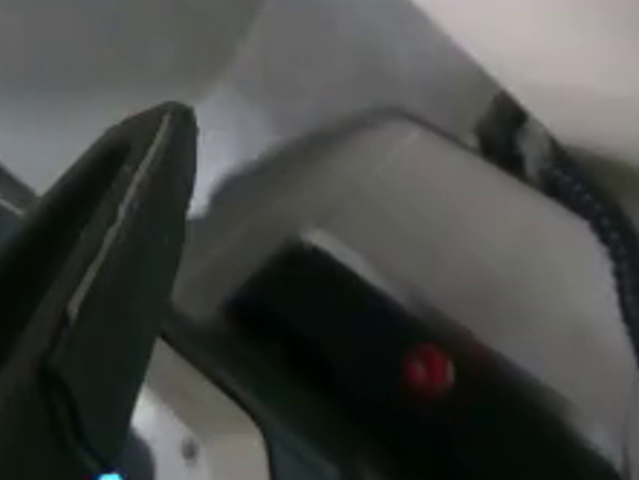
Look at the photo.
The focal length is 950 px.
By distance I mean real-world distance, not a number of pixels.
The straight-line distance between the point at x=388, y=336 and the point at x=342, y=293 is four centimetres.
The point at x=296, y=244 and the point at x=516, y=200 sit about fifteen centimetres from each other.
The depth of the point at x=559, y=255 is sixty centimetres.
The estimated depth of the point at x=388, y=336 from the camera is sixty-three centimetres.
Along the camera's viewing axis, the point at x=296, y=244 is sixty-six centimetres out.
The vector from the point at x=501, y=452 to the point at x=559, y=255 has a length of thirteen centimetres.
